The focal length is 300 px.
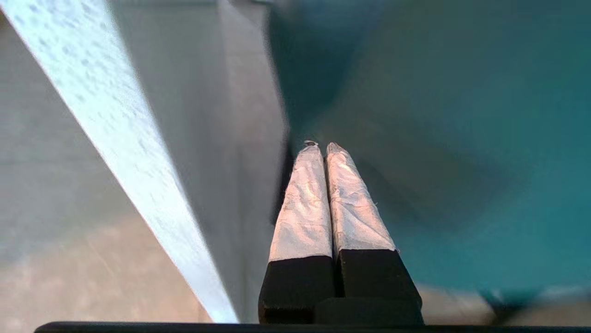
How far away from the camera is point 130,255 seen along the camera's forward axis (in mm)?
794

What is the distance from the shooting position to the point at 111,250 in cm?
79.7

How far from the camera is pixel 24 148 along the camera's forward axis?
99.7 centimetres

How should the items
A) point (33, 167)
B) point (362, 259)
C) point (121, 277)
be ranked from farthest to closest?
point (33, 167) → point (121, 277) → point (362, 259)

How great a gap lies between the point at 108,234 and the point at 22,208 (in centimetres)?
27.3

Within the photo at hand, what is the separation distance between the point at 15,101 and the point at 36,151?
0.323 metres

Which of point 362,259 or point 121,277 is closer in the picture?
point 362,259

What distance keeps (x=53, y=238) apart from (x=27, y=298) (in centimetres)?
15.5

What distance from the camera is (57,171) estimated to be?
947 millimetres

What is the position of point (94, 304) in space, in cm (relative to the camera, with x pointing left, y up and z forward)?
(48.0, -31.8, 71.0)

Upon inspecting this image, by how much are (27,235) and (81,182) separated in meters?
0.193

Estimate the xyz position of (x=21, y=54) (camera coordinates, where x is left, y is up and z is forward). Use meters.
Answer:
(1.224, 0.512, 1.333)

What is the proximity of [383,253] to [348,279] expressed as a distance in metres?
0.014

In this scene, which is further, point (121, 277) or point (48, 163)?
point (48, 163)

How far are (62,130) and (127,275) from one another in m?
0.644

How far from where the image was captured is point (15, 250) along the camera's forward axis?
77.6 cm

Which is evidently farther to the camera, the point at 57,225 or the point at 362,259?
the point at 57,225

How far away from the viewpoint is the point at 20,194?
882mm

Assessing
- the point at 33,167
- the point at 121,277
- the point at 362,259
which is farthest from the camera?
the point at 33,167

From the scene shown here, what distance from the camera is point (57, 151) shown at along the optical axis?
100.0 centimetres

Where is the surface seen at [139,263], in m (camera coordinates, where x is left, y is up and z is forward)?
(0.409, -0.243, 0.781)

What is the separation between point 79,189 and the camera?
2.988ft

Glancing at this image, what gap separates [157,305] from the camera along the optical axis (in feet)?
2.362
